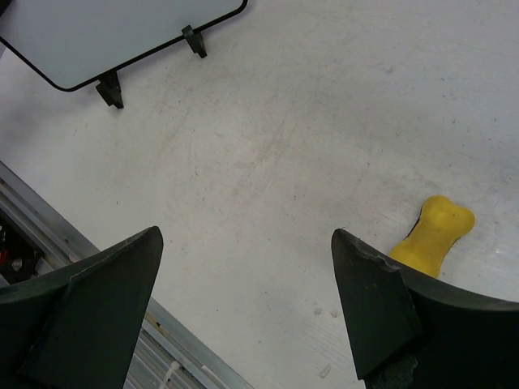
Is the small yellow bone-shaped eraser located at [443, 222] on the gripper's right or left side?
Right
How far forward along the gripper's pointing direction does the small yellow bone-shaped eraser located at [443, 222] sit relative to the gripper's fingertips, in inches?
Approximately 2.7 inches
